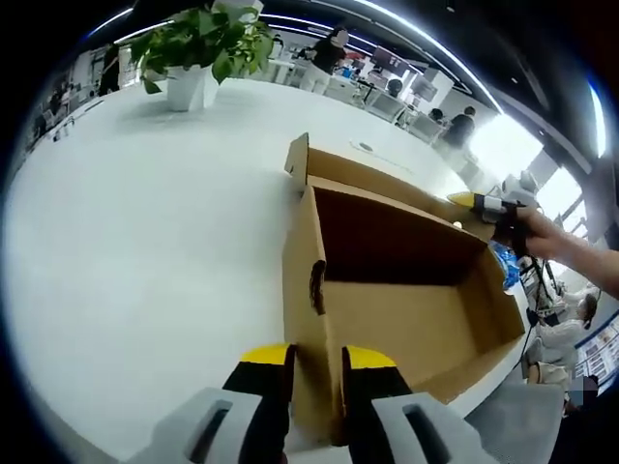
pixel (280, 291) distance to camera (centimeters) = 18
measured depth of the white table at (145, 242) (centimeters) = 15
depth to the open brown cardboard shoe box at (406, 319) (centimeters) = 19
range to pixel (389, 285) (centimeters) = 20
